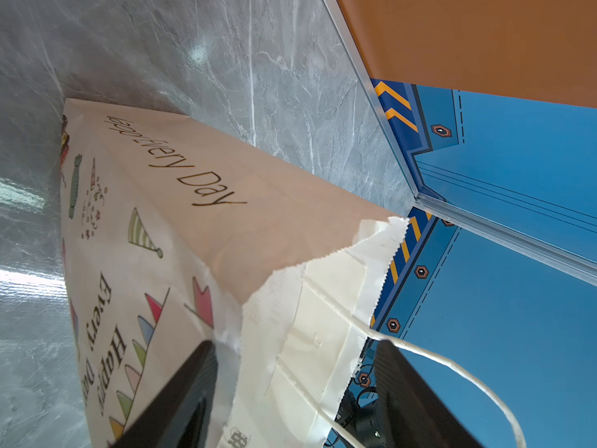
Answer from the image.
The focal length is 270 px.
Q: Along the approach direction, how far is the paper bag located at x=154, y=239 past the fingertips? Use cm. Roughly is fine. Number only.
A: 3
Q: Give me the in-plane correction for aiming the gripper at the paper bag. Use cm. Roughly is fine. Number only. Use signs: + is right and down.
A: (-6, -2)
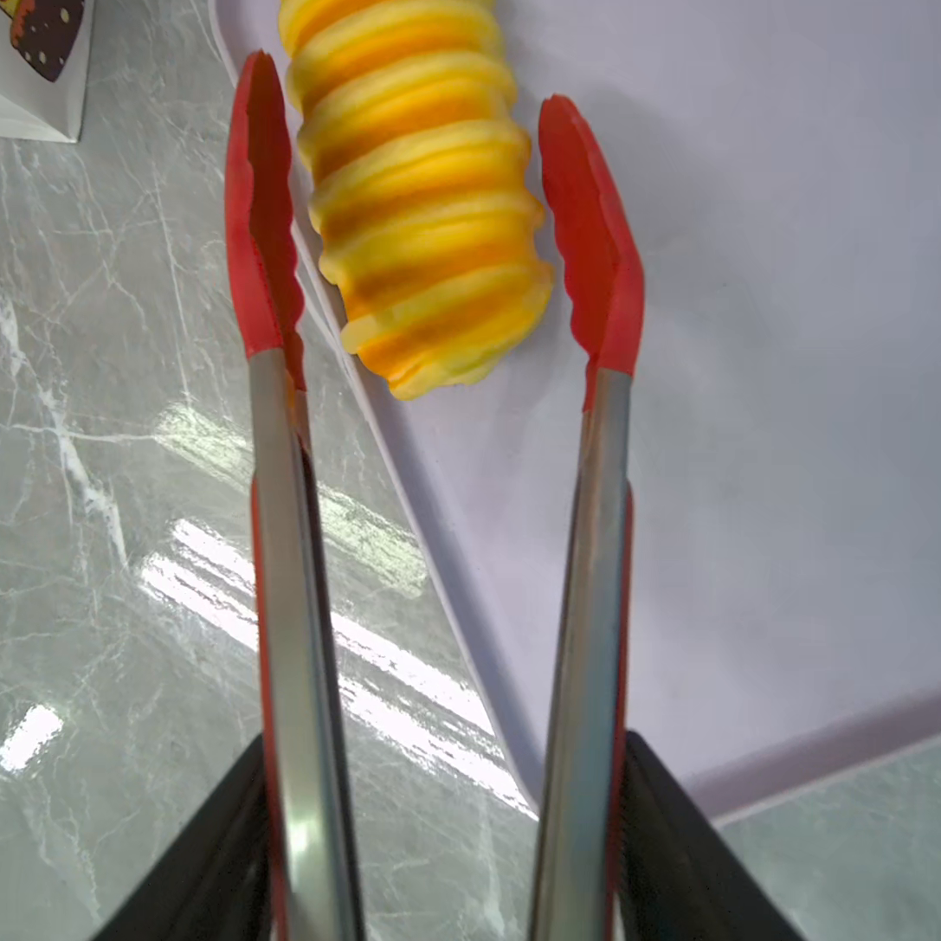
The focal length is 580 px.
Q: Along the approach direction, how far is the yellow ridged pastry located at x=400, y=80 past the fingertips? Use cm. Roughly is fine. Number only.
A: 11
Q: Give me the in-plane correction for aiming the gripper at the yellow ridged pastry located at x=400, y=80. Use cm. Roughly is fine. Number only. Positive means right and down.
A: (-1, -10)
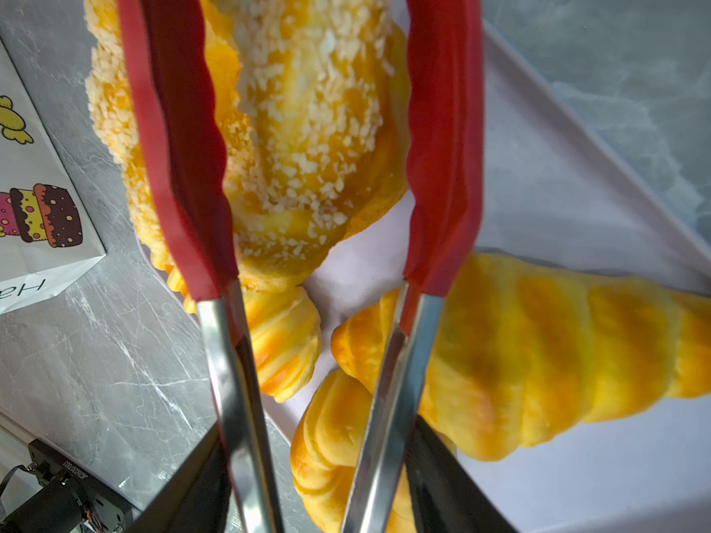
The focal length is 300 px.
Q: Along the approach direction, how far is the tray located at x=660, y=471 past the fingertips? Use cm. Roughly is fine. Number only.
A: 2
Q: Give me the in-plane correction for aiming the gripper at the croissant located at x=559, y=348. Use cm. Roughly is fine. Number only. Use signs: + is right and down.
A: (+8, -2)
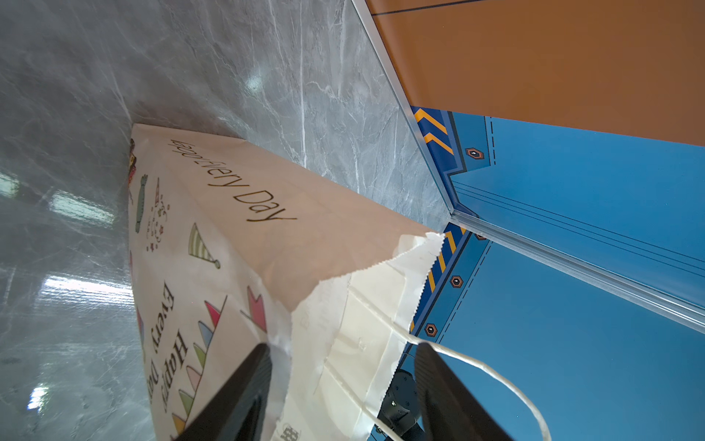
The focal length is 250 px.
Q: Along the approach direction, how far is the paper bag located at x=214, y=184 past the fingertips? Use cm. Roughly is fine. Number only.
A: 8
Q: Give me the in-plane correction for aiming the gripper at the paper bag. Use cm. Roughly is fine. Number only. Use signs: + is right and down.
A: (-8, -4)
